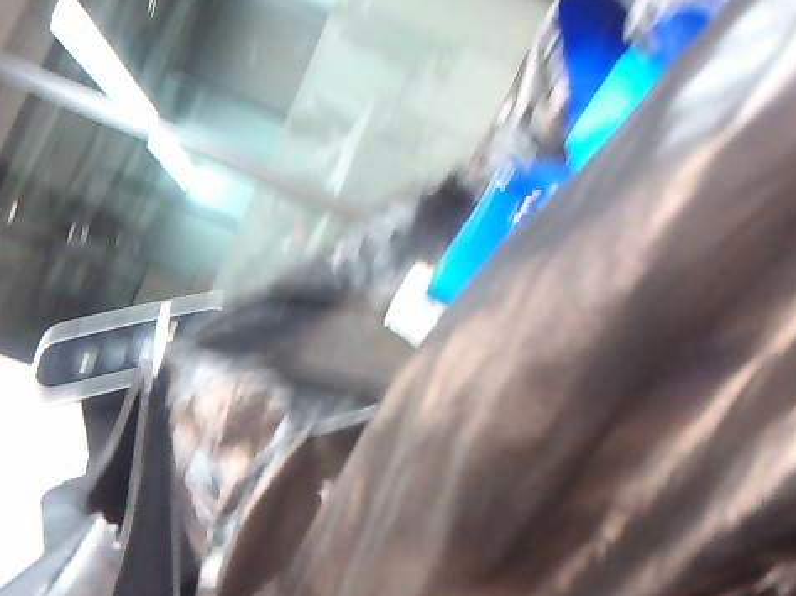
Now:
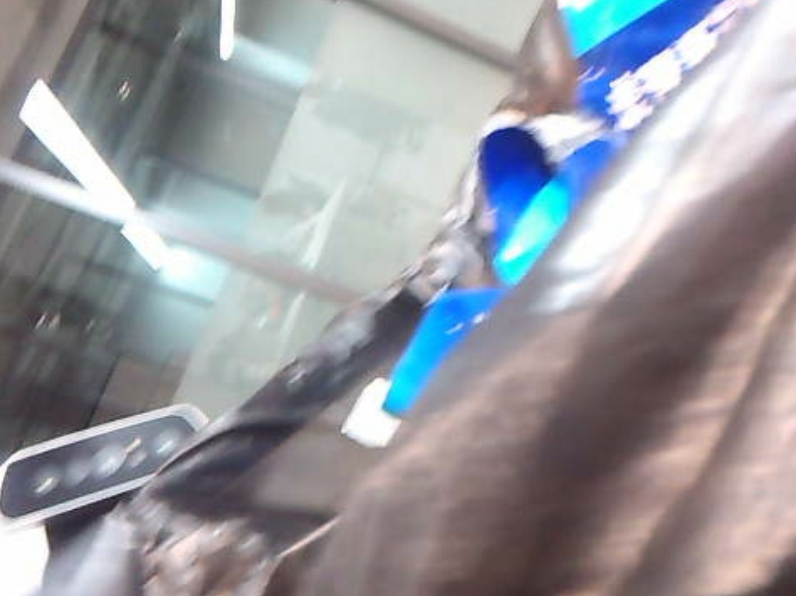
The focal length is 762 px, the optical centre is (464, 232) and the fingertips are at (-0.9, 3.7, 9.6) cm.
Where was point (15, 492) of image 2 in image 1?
[56, 367]
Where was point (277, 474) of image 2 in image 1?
[315, 344]
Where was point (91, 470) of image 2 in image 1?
[128, 352]
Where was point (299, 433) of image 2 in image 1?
[338, 312]
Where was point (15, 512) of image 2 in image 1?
[56, 382]
